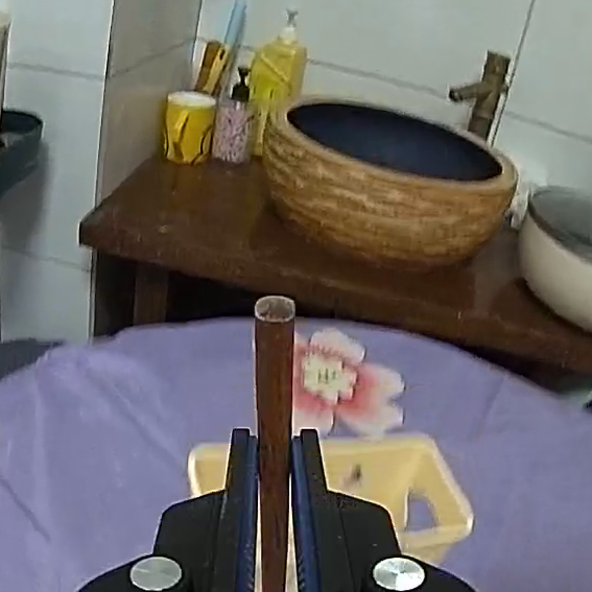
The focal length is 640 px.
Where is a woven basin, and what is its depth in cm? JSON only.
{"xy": [392, 184], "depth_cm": 77.8}
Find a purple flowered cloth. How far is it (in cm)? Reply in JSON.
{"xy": [63, 476], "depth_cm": 46.7}
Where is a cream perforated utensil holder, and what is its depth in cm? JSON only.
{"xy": [433, 481], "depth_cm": 34.8}
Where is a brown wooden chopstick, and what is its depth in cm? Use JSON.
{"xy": [274, 382], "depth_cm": 11.9}
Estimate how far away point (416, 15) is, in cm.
106.5
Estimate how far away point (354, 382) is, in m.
0.649
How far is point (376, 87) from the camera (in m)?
1.143
